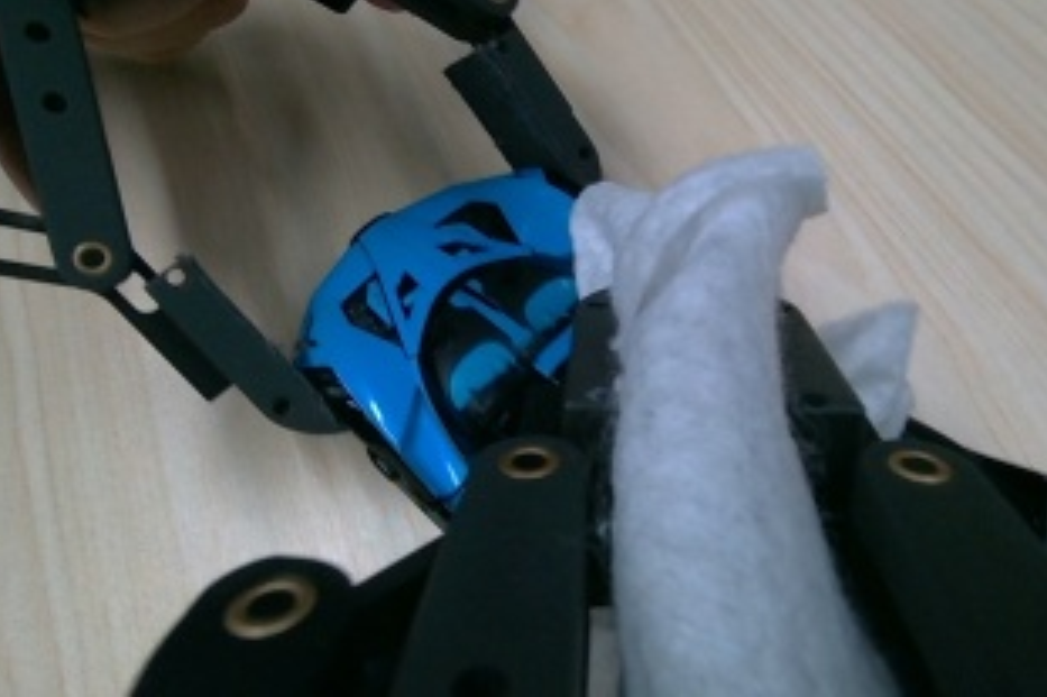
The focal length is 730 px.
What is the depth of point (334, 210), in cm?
18.0
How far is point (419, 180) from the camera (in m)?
0.184
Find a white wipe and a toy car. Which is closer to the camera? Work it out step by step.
White wipe: pixel (735, 617), depth ~ 5.9 cm
Toy car: pixel (432, 345), depth ~ 13.4 cm
Depths: 5.9 < 13.4
Closer to the camera: white wipe
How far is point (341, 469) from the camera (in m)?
0.146
